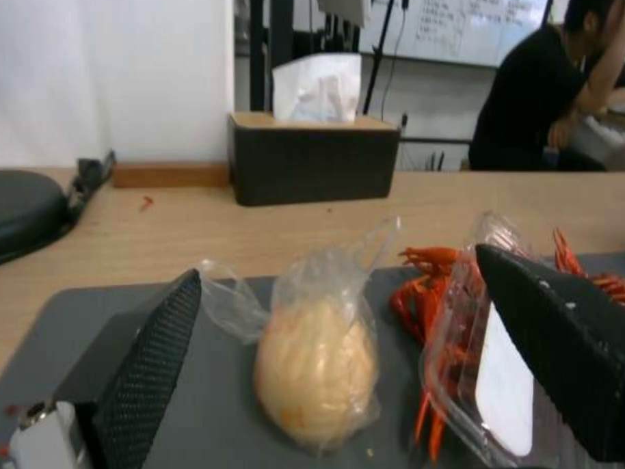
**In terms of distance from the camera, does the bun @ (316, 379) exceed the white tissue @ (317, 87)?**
nope

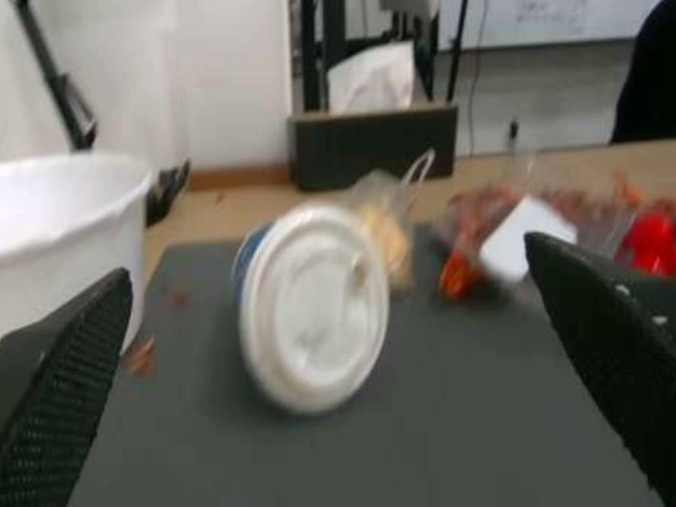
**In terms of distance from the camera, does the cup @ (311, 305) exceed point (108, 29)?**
nope

